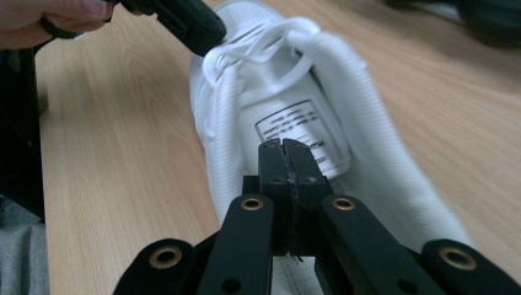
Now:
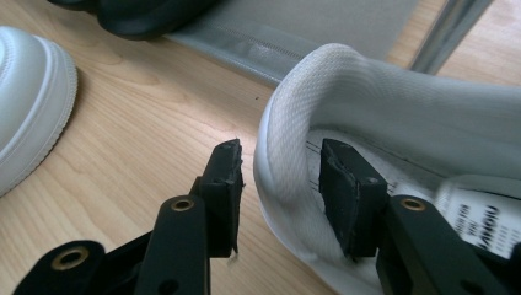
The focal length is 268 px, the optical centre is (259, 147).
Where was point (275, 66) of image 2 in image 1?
out of view
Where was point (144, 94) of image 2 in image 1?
[496, 100]
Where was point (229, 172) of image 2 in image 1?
on the gripper
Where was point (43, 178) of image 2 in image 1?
hidden
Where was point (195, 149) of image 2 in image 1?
out of view
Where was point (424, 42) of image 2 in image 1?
out of view
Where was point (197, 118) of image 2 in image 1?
out of view
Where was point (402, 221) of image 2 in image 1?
on the gripper
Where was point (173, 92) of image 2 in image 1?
out of view
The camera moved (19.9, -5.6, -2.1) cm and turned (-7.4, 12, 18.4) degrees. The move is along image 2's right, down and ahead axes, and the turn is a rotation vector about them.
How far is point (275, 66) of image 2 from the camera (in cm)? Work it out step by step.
Same point in image 1: out of view, so can't triangulate
Depth ≈ 20.0 cm
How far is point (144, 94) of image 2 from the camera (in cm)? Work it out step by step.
Same point in image 1: (496, 100)
Lens distortion: small
Without the rotation = (496, 100) rotated by (7.4, -12, -18.4) degrees = (391, 15)
Disparity in x = 391 - 144 = 247 px
Pixels from centre = 391 - 259 = 132 px
Depth = (focal length * move right - pixels from centre * move ahead) / disparity = (268 * 19.9 - 132 * (-2.1)) / 247 = (5333.2 - (-277.2)) / 247 = 5610.4 / 247 = 22.7 cm
